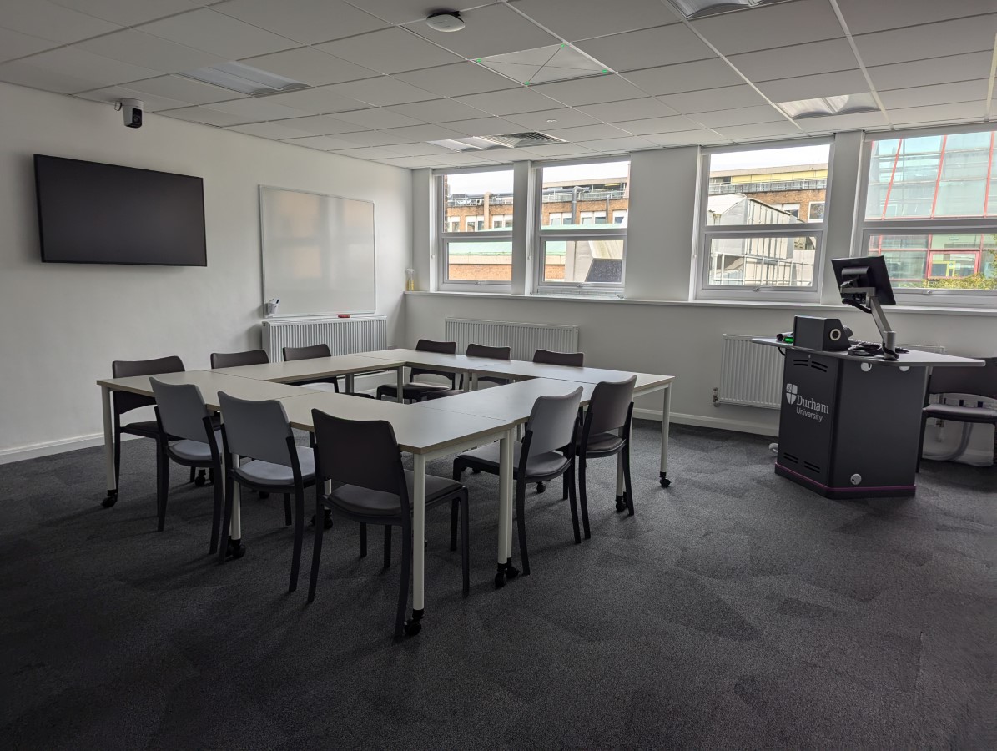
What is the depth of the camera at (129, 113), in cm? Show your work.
Edge pixels: (129, 98), (129, 128)
Real span ~ 21.2 cm
Span in pixels = 128 - 98 = 30 px
Focal length ~ 690 px
Depth = focal length * real span / span in pixels = 690 * 21.2 / 30 = 487.6 cm
